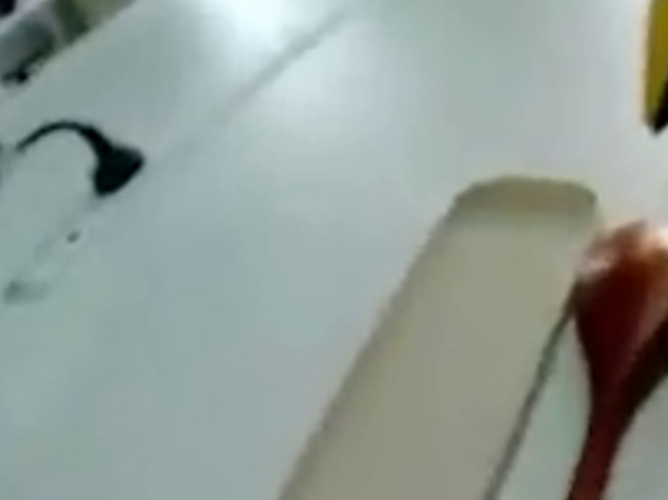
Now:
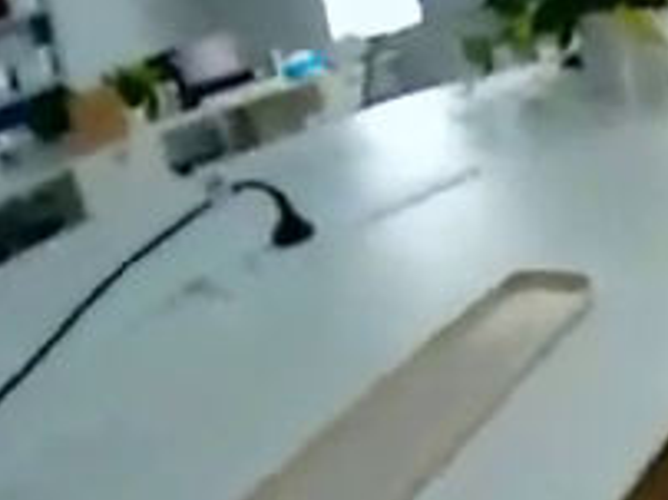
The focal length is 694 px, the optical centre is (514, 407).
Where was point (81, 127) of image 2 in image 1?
out of view
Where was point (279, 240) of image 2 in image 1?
[102, 187]
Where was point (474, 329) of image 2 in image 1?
[405, 311]
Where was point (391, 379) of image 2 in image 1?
[306, 445]
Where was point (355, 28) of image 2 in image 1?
out of view
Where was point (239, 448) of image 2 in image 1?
out of view
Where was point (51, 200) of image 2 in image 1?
out of view
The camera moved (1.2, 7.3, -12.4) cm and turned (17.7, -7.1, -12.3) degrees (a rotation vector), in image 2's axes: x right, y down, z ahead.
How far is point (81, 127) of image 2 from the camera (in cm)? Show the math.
Same point in image 1: out of view, so can't triangulate
Estimated depth ≈ 213.1 cm
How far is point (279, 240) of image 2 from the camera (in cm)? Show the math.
Same point in image 1: (102, 187)
Lens distortion: too large to triangulate
Estimated depth ≈ 51.6 cm
